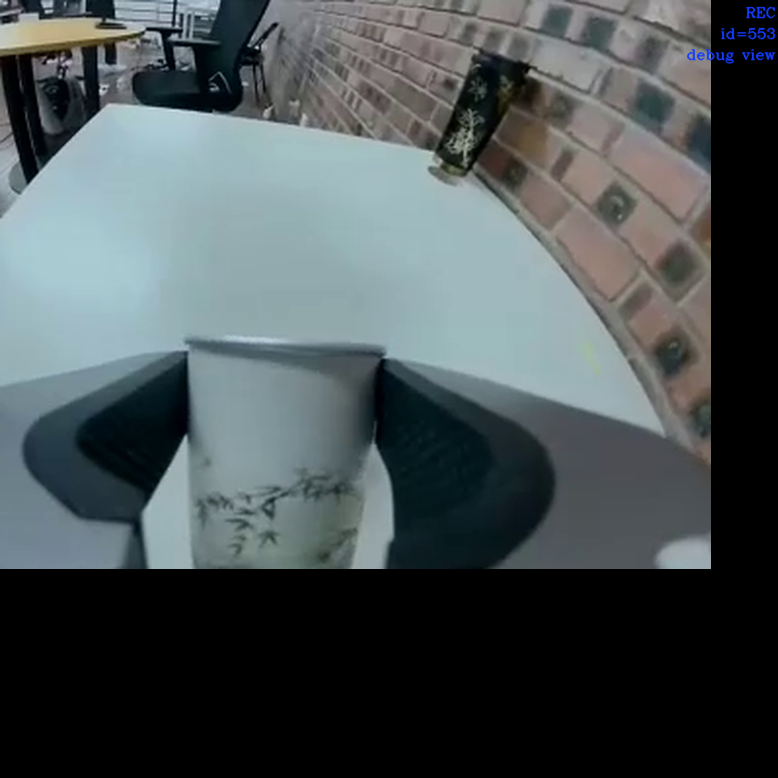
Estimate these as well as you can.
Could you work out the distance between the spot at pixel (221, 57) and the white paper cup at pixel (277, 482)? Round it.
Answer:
170 cm
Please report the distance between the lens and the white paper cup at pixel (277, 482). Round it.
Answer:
8 cm
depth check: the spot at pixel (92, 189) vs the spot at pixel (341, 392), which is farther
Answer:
the spot at pixel (92, 189)
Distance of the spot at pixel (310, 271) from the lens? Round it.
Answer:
22 cm
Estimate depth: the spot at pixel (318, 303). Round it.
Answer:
21 cm
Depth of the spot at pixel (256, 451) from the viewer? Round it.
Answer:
8 cm
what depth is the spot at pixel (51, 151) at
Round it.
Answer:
102 cm
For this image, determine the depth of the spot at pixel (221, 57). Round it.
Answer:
110 cm
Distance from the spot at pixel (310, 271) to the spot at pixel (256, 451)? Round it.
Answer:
15 cm
